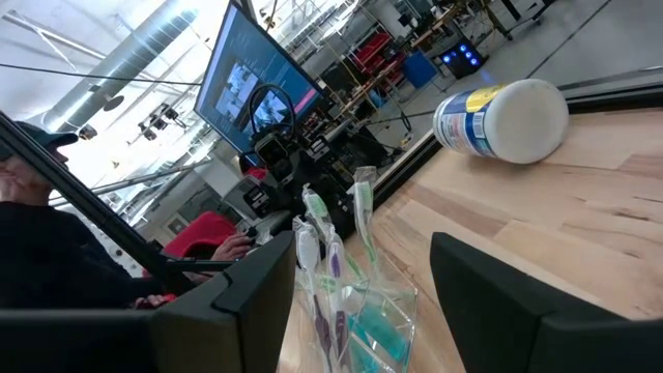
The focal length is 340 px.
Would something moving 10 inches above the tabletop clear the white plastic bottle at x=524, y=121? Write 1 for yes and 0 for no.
1
